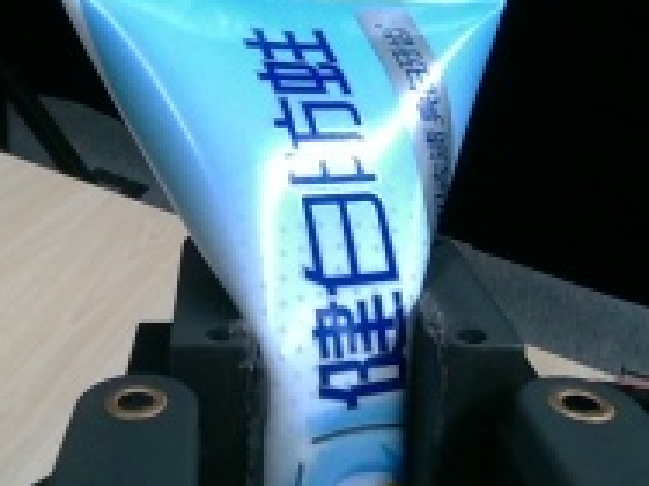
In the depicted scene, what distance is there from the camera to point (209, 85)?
0.291 feet

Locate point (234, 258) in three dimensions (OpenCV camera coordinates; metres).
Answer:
(-0.010, 0.002, 0.085)

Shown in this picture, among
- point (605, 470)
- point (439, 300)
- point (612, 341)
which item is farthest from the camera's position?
point (612, 341)

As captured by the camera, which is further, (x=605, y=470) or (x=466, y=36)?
(x=466, y=36)

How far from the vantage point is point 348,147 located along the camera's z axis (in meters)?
0.089

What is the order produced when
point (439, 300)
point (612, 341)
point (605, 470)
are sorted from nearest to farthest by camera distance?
point (605, 470), point (439, 300), point (612, 341)

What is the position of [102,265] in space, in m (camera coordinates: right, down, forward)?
(-0.142, 0.014, 0.469)

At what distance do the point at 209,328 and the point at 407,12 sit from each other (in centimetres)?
5.2

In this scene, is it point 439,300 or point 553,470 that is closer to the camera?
point 553,470

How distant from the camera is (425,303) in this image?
8.7 cm

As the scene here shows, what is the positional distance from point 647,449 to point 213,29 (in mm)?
65

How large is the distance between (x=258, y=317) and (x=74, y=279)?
39.9cm

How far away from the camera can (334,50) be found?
0.308ft

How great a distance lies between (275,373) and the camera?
83mm

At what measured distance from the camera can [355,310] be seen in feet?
0.283

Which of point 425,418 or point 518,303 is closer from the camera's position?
point 425,418

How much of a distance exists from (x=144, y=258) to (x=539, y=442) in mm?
437

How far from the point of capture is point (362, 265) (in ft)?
0.286

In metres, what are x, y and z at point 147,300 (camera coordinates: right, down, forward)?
(-0.109, 0.035, 0.453)

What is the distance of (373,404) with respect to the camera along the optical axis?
8.6 cm

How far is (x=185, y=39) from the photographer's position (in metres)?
0.090
